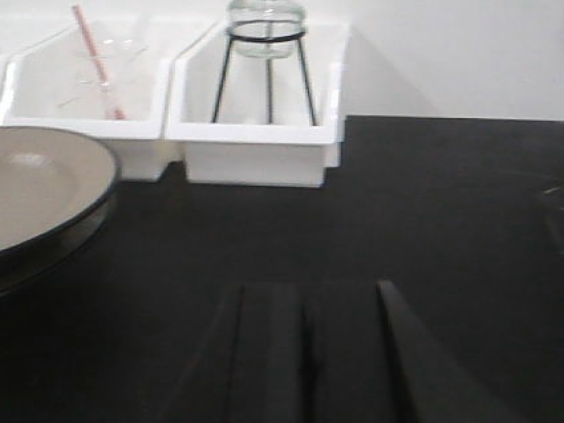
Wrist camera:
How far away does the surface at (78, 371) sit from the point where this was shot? around 41 cm
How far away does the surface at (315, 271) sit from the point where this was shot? around 49 cm
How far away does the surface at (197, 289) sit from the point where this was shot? around 48 cm
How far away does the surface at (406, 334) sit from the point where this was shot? around 10 cm
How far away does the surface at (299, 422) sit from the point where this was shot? around 8 cm
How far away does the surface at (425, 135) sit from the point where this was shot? around 73 cm
